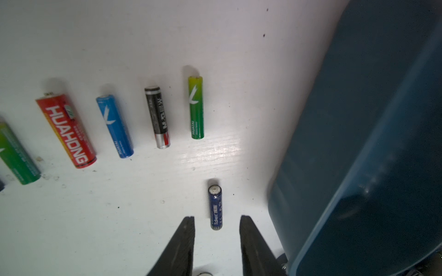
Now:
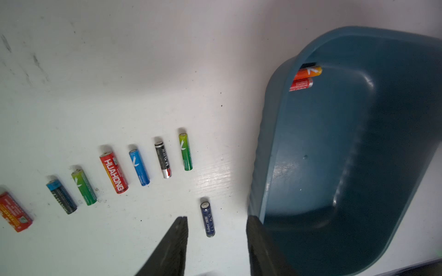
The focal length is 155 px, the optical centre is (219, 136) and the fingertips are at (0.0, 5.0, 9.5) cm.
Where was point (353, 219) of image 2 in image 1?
[391, 214]
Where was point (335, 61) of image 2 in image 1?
out of view
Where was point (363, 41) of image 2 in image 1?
out of view
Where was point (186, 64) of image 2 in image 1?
out of view
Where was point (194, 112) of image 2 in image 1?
[217, 40]
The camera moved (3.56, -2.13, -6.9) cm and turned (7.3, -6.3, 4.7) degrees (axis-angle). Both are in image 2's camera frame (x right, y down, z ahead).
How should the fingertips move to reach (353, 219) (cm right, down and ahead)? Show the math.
Same point in image 1: (391, 214)
Lens distortion: small
With the camera's turn undone = (391, 214) rotated by (-7.3, 6.3, -4.7) degrees = (460, 236)
Disparity in x = 460 - 353 = 107 px
Pixels from centre = 460 - 219 = 241 px
Depth = (focal length * move right - pixels from centre * move ahead) / disparity = (155 * 3.56 - 241 * (-6.9)) / 107 = (551.8 - (-1662.9)) / 107 = 2214.7 / 107 = 20.7 cm
Right of the camera: about 18.0 cm
Down from the camera: about 10.5 cm
From the fingertips = (right, down, depth) - fingertips = (18.0, 10.5, 20.7) - (0.0, 5.0, 9.5) = (18.0, 5.5, 11.2) cm
Between the fingers? no
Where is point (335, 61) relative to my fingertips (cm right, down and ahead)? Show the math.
Same point in image 1: out of view, so can't triangulate
Depth: about 17.1 cm
Right of the camera: about 12.9 cm
Down from the camera: about -7.8 cm
From the fingertips = (right, down, depth) - fingertips = (12.9, -7.8, 17.1) - (0.0, 5.0, 9.5) = (12.9, -12.8, 7.6) cm
Between the fingers? no
